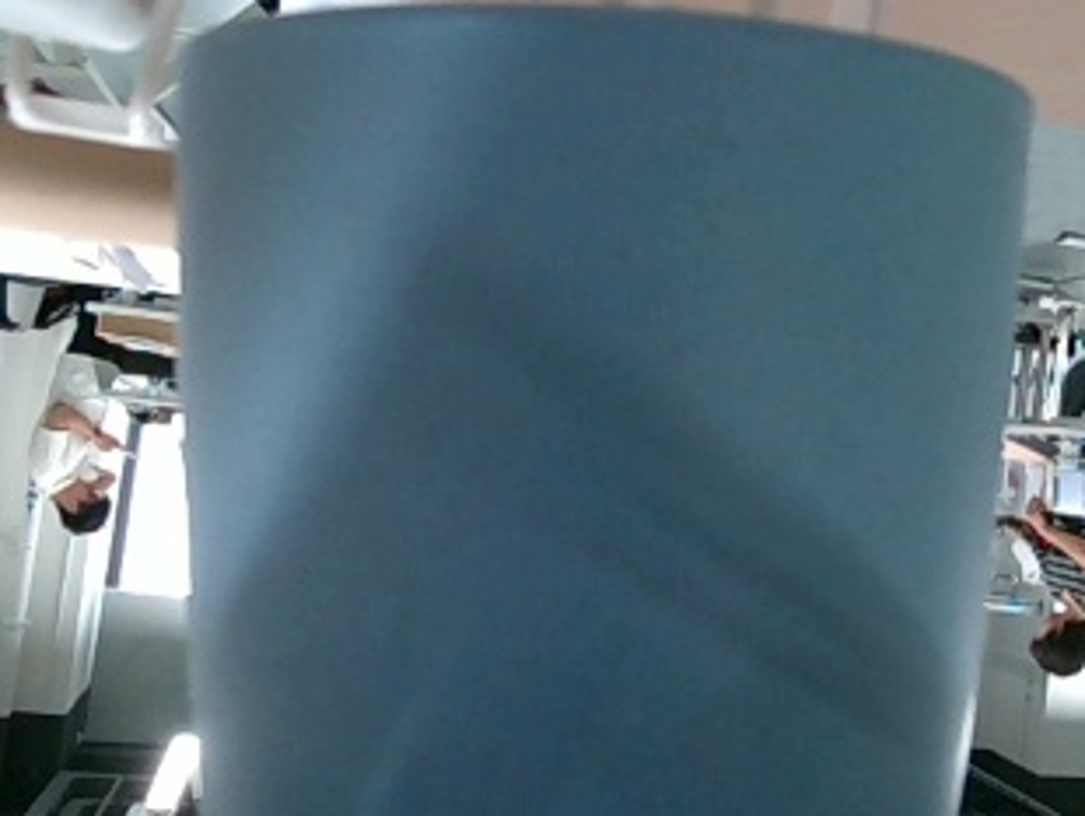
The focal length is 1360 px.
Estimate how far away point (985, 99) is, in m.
0.100
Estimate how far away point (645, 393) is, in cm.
9.0
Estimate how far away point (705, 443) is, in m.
0.091
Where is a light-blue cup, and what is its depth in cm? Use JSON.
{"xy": [600, 316], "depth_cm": 8.8}
